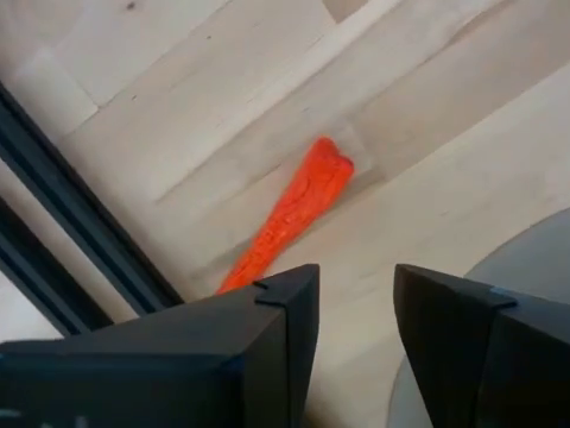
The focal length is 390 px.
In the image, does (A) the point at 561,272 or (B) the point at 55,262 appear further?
(B) the point at 55,262

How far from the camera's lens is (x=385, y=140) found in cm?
23.0

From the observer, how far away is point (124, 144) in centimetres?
25.1

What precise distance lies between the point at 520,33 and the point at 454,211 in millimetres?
108

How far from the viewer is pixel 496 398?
0.059 metres

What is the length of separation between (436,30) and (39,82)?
238 millimetres

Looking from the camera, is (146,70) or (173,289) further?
(173,289)

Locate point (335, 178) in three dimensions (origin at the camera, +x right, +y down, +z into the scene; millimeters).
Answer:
(29, -20, 217)

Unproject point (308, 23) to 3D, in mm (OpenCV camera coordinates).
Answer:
(14, -109, 220)

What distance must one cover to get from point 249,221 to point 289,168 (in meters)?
0.044

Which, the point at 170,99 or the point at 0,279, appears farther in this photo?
the point at 0,279

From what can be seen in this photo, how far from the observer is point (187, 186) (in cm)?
25.3

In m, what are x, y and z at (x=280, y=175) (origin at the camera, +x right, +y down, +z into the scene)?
(-0.002, -0.024, 0.243)

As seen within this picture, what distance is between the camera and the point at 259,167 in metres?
0.244

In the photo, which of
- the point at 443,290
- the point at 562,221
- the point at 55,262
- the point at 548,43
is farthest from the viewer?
the point at 55,262

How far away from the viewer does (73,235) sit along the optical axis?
0.254 metres

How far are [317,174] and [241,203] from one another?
59 mm

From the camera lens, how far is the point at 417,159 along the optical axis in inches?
9.06

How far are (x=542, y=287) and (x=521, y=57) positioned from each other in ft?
0.478

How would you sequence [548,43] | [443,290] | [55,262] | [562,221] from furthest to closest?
[55,262] → [562,221] → [548,43] → [443,290]

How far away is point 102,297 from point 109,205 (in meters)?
0.063

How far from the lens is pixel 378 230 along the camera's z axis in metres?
0.244

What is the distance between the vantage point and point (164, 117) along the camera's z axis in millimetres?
244
